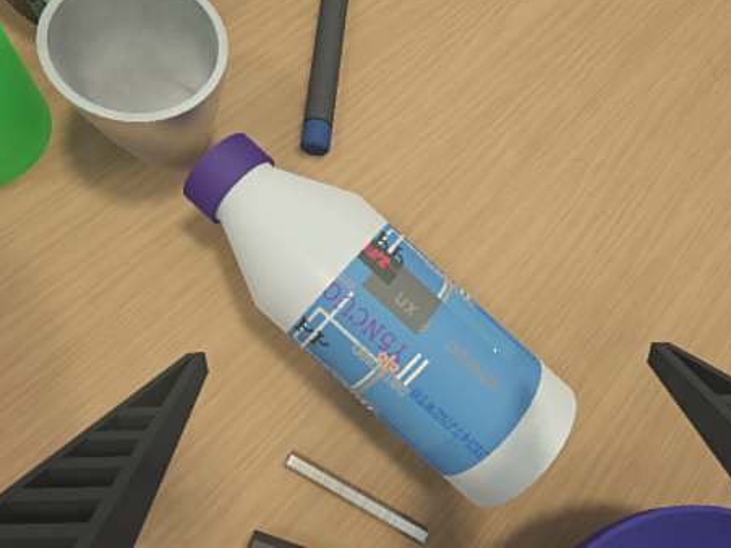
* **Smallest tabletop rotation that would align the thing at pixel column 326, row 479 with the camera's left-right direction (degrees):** 30 degrees
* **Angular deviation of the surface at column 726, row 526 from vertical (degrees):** 27 degrees
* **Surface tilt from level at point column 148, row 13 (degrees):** 81 degrees
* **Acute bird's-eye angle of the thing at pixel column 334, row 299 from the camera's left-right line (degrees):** 41 degrees
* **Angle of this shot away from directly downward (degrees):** 17 degrees
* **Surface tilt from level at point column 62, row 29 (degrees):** 84 degrees
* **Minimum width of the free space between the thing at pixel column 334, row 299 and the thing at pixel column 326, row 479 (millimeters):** 21 millimetres
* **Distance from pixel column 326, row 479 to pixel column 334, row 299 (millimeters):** 71 millimetres
